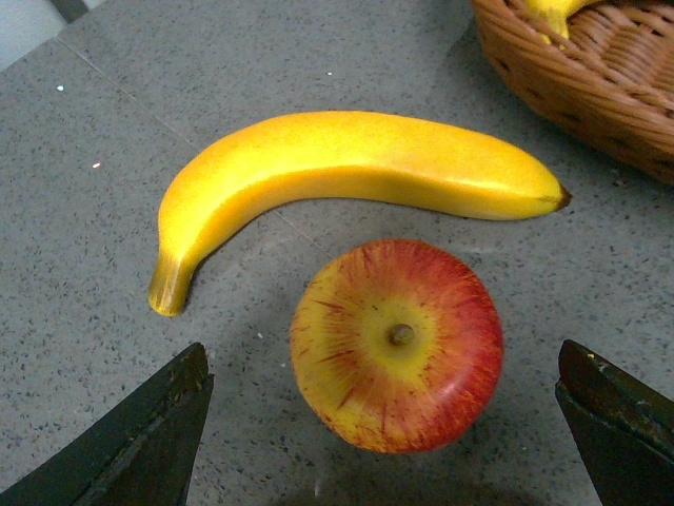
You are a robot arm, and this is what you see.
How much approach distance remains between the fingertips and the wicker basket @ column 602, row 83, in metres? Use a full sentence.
Projected onto the approach axis, the distance from the fingertips to the wicker basket @ column 602, row 83 comes to 0.092 metres.
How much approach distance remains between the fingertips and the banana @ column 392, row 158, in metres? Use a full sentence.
Projected onto the approach axis, the distance from the fingertips to the banana @ column 392, row 158 comes to 0.100 metres.
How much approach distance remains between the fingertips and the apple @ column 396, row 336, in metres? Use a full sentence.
Projected onto the approach axis, the distance from the fingertips to the apple @ column 396, row 336 comes to 0.015 metres.
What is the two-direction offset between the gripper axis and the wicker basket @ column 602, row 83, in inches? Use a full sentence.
To center the wicker basket @ column 602, row 83 on the tool axis, the gripper moves 3.6 inches right and 1.8 inches up.
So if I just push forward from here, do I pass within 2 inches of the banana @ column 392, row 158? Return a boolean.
True
